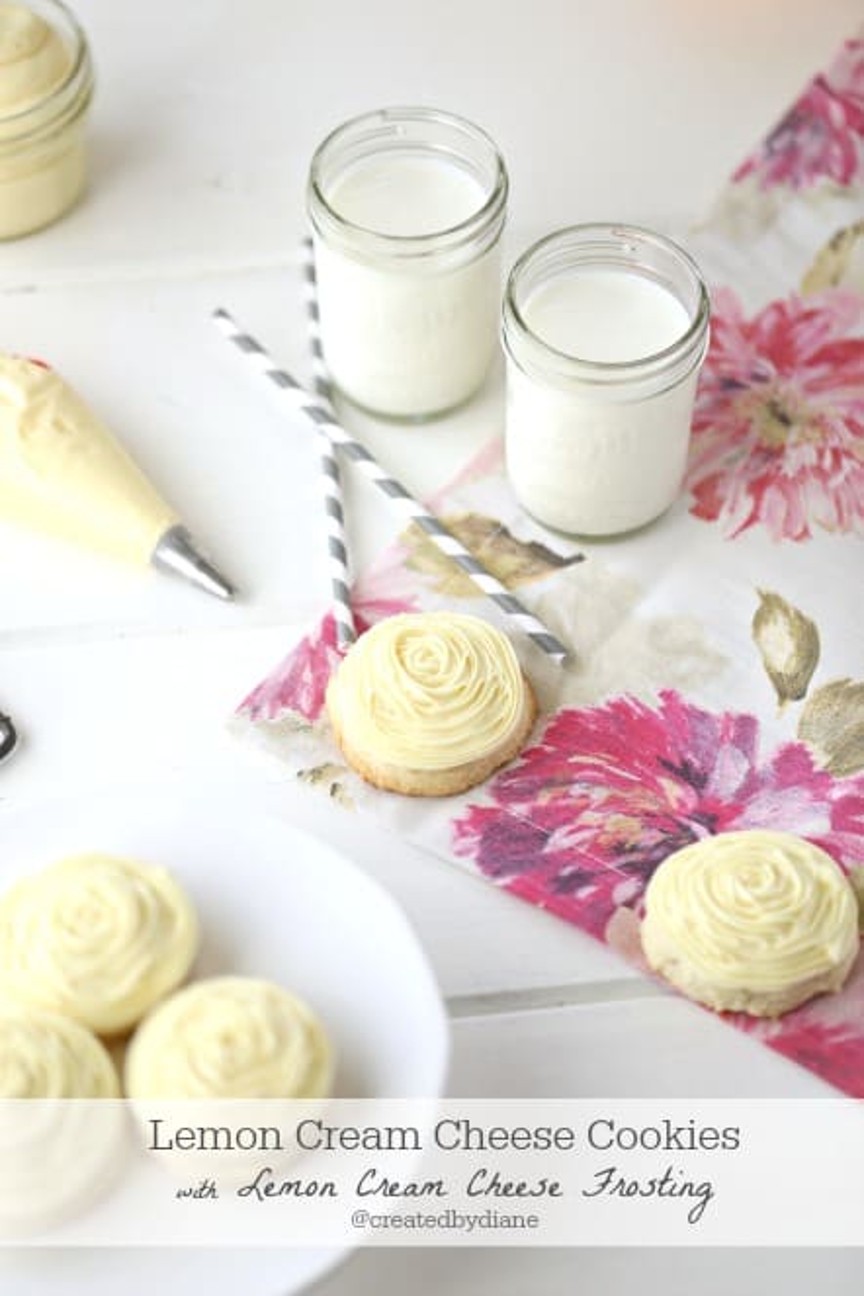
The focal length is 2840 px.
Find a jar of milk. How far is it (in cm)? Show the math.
Position in the image: (407, 257)
Edge pixels: (407, 108), (411, 417)
Size in the image = sqrt((411 - 407)**2 + (417 - 108)**2) = 309 px
Physical size ~ 11.3 cm
Depth = focal length * physical size / size in the image = 2840 * 11.3 / 309 = 103.9 cm
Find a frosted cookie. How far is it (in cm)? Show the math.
Position in the image: (751, 921)
Edge pixels: (646, 915), (857, 929)
Size in the image = sqrt((857 - 646)**2 + (929 - 915)**2) = 211 px
Physical size ~ 6.8 cm
Depth = focal length * physical size / size in the image = 2840 * 6.8 / 211 = 91.5 cm
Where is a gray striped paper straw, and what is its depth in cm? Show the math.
Position in the image: (327, 470)
Edge pixels: (307, 239), (346, 646)
Size in the image = sqrt((346 - 307)**2 + (646 - 239)**2) = 409 px
Physical size ~ 14.7 cm
Depth = focal length * physical size / size in the image = 2840 * 14.7 / 409 = 102.1 cm
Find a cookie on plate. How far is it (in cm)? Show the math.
Position in the image: (229, 1044)
Edge pixels: (128, 1050), (329, 1042)
Size in the image = sqrt((329 - 128)**2 + (1050 - 1042)**2) = 201 px
Physical size ~ 5.9 cm
Depth = focal length * physical size / size in the image = 2840 * 5.9 / 201 = 83.4 cm
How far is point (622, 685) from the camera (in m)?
0.994
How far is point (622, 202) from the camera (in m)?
1.140
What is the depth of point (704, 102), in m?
1.171
